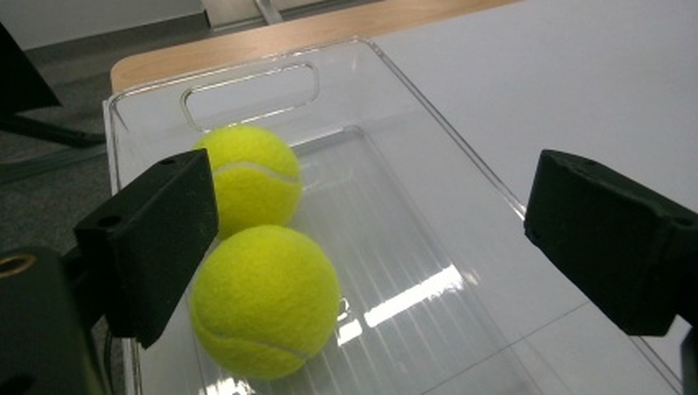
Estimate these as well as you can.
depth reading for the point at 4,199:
1043 millimeters.
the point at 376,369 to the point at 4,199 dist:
1344 millimeters.
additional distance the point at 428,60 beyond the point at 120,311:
279 millimeters.
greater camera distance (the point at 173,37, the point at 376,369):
The point at 173,37.
